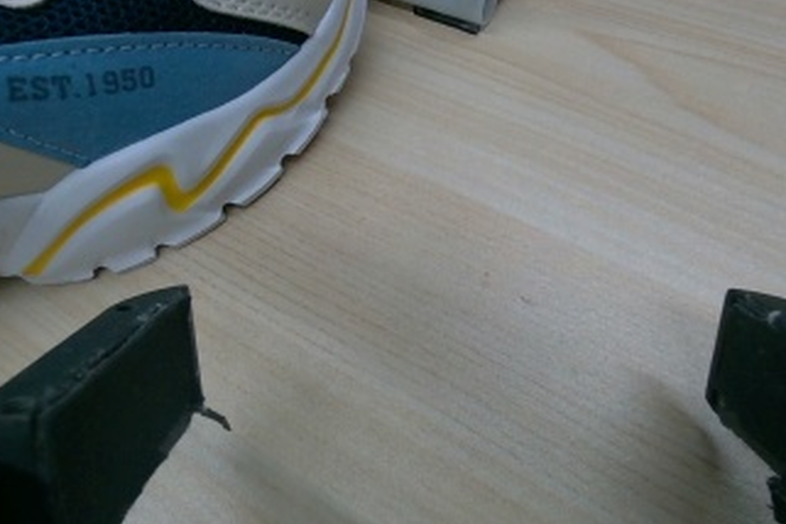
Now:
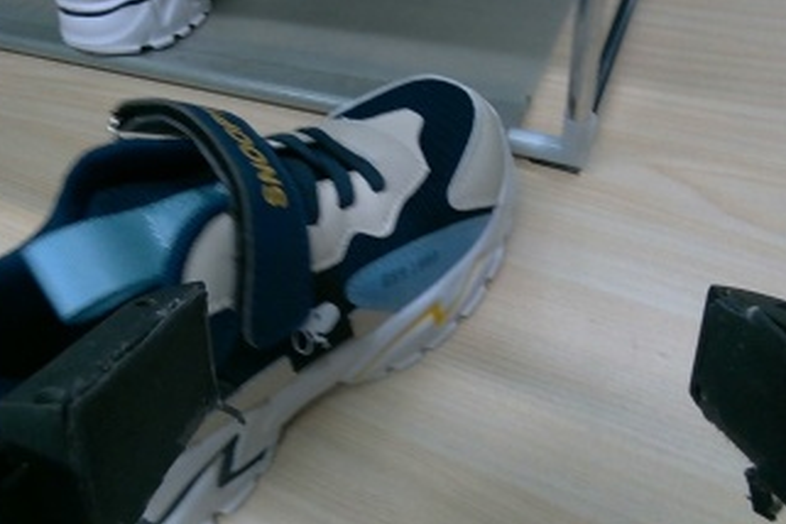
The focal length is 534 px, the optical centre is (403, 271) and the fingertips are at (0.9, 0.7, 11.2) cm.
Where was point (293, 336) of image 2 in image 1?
out of view
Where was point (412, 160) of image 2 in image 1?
out of view
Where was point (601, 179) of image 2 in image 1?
[507, 45]
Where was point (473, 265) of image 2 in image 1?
[251, 122]
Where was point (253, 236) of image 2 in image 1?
out of view
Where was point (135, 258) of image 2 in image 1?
out of view
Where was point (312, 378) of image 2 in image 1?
out of view
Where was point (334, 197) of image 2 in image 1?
out of view
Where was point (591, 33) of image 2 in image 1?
out of view
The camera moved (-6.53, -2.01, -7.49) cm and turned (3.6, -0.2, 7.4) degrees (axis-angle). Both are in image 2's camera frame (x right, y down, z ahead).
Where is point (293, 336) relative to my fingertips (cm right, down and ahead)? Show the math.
Same point in image 1: out of view, so can't triangulate
Estimated depth ≈ 15.3 cm
Right of the camera = (x - centre x) · depth / focal length = (293 - 403) · 15.3 / 534 = -3.2 cm
Down from the camera = (y - centre y) · depth / focal length = (336 - 271) · 15.3 / 534 = 1.9 cm
Offset = (right, down, depth) - fingertips = (-3.2, 1.9, 15.3) - (0.9, 0.7, 11.2) = (-4.1, 1.2, 4.1) cm
If I closed now, would that point be between the fingertips? no
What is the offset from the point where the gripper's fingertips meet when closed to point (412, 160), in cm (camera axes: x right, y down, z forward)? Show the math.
Same point in image 1: out of view, so can't triangulate
Estimated depth ≈ 18.8 cm
Right of the camera = (x - centre x) · depth / focal length = (412 - 403) · 18.8 / 534 = 0.3 cm
Down from the camera = (y - centre y) · depth / focal length = (160 - 271) · 18.8 / 534 = -3.9 cm
Offset = (right, down, depth) - fingertips = (0.3, -3.9, 18.8) - (0.9, 0.7, 11.2) = (-0.6, -4.6, 7.6) cm
If I closed now, would that point be between the fingertips? no
